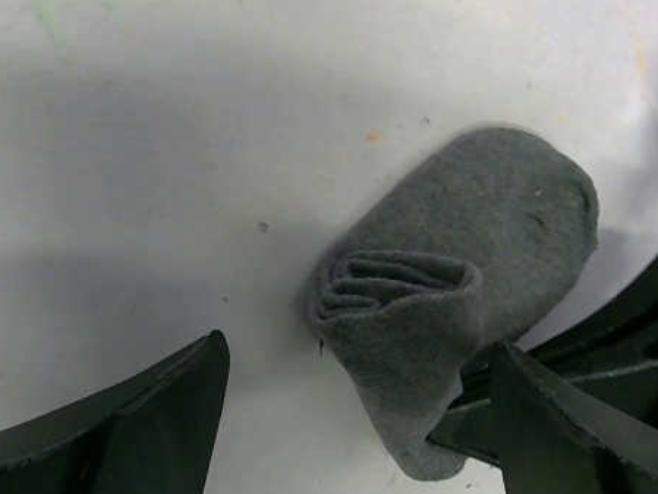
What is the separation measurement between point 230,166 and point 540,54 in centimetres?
12.3

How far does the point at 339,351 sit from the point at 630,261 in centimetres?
18.9

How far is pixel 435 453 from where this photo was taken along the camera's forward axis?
0.640 feet

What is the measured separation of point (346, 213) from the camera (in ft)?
0.584

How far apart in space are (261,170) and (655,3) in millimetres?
188

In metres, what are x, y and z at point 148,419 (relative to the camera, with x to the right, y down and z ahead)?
(-0.031, 0.030, 0.101)

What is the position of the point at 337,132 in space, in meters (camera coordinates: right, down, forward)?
(0.003, -0.033, 0.169)

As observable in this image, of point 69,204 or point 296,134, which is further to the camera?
point 296,134

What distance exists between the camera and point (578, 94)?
221 millimetres

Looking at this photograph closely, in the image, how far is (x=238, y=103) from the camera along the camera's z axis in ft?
0.498

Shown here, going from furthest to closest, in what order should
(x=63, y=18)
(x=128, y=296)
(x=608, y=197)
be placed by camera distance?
(x=608, y=197) > (x=128, y=296) > (x=63, y=18)

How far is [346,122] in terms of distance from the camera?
170 mm

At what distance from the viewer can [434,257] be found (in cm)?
17.3

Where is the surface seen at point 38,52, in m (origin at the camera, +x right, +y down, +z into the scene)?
(-0.060, -0.040, 0.127)

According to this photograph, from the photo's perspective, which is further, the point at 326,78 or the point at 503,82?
the point at 503,82

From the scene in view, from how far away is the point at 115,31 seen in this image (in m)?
0.133

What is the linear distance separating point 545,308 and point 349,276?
9.4 cm

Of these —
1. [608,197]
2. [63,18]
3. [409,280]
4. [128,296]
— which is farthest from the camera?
[608,197]

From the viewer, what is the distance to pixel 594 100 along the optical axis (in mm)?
227

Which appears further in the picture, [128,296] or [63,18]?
[128,296]

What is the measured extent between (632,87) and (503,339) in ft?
0.408

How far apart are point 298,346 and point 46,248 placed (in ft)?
0.253

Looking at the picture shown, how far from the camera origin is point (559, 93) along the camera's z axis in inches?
8.45
